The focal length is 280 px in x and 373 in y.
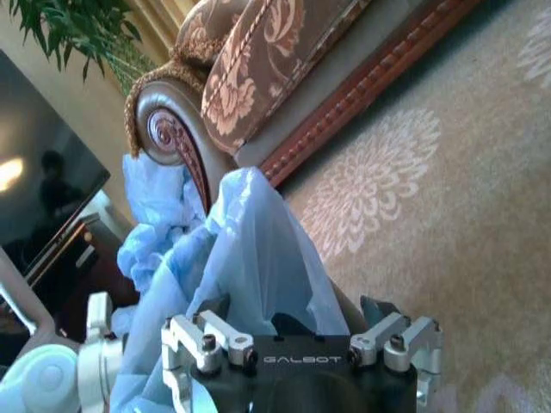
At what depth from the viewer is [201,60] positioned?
1001mm

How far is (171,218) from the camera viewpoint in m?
1.493

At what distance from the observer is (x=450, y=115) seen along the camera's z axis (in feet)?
2.104

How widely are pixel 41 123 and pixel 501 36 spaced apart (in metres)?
2.647

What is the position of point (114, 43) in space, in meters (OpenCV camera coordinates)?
(-1.124, -0.863, 1.897)

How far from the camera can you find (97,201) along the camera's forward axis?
7.488 feet

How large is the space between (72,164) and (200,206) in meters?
1.427

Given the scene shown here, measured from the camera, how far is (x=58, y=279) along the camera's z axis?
2007 mm

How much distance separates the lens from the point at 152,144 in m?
1.106

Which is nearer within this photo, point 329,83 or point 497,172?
point 497,172

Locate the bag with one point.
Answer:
(257, 257)

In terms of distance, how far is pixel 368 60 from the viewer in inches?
31.69

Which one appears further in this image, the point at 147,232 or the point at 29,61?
the point at 29,61

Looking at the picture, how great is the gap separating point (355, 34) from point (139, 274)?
1.177 meters

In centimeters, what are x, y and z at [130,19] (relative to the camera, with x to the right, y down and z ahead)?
(-109.5, -106.8, 205.3)

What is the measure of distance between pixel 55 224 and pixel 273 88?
6.719ft

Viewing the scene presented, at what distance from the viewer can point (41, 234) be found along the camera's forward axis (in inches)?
78.10

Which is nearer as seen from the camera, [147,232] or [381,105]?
[381,105]
